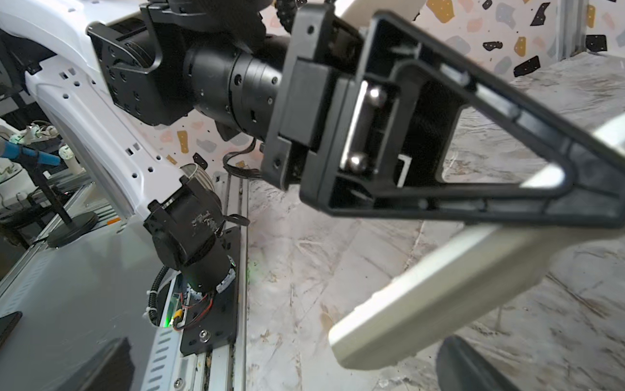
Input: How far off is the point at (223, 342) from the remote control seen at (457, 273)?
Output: 13.7 inches
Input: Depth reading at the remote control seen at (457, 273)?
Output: 4.4 inches
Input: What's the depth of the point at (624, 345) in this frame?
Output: 11.5 inches
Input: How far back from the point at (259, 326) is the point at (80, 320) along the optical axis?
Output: 3.9 inches
